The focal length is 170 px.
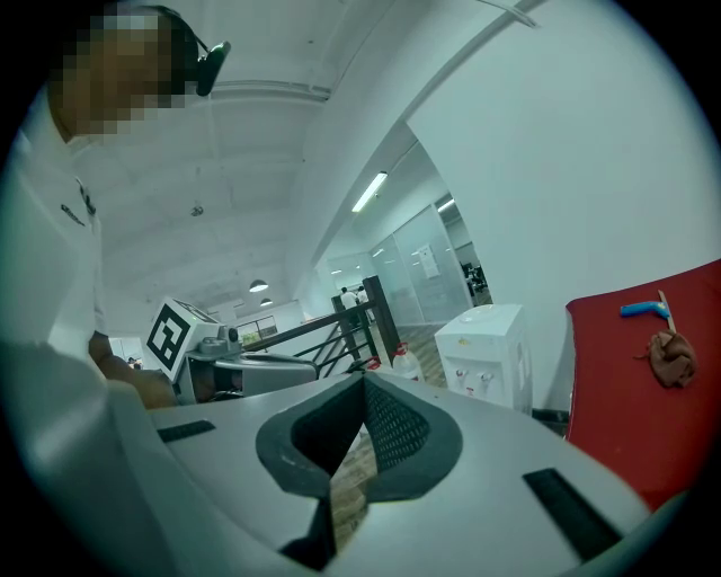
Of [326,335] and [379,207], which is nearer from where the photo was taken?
[326,335]

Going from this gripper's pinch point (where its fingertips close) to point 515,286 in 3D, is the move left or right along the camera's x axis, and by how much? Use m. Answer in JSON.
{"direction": "right", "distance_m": 0.782}

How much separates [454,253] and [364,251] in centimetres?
255.7

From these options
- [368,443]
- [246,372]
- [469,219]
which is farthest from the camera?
[368,443]

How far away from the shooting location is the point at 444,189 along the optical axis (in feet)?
8.51

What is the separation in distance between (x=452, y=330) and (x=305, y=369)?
59.7cm

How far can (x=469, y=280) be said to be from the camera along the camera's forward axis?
3141 millimetres

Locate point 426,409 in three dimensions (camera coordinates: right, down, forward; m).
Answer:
(0.028, 0.050, 0.061)

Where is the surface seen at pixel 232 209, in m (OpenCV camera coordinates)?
(-2.447, -1.587, 2.578)

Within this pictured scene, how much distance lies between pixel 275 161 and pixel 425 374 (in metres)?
3.78

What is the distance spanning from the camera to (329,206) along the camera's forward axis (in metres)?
2.01

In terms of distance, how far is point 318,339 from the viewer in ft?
9.96

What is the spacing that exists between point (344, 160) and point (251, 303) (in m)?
5.12

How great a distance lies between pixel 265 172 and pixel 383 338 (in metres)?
3.19

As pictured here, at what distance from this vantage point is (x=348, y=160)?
147.1 centimetres

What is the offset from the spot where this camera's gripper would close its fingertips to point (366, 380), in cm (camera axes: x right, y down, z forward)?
(1.0, 0.0, -1.0)

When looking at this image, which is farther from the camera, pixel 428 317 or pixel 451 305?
pixel 428 317

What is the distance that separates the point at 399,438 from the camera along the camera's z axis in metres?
0.07

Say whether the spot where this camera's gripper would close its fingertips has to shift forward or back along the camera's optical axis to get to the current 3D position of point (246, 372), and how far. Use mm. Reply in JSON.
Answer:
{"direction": "forward", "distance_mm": 23}

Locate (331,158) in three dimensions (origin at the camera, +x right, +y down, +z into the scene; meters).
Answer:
(-0.347, -1.581, 1.678)

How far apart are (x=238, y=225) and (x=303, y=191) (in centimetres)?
175.0

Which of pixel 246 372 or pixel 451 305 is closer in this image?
pixel 246 372

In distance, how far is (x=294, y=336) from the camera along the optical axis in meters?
1.38

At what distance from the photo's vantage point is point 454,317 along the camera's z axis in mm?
3187

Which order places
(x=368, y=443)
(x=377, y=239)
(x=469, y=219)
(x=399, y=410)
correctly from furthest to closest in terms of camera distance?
(x=377, y=239), (x=368, y=443), (x=469, y=219), (x=399, y=410)

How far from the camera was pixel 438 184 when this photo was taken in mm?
2640

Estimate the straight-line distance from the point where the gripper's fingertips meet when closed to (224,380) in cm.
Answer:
13.1
